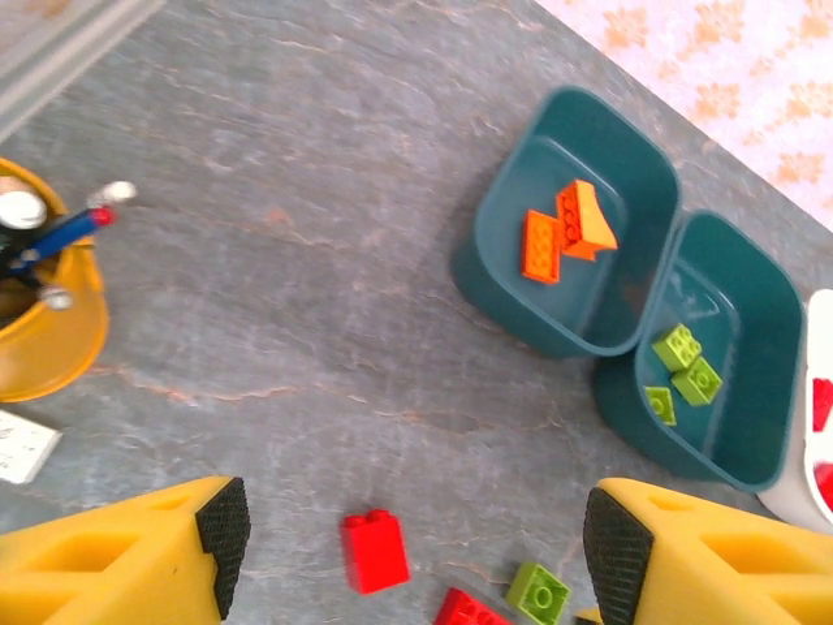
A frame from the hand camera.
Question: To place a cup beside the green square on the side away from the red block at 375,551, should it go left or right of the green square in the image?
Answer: right

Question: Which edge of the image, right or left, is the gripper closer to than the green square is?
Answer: left

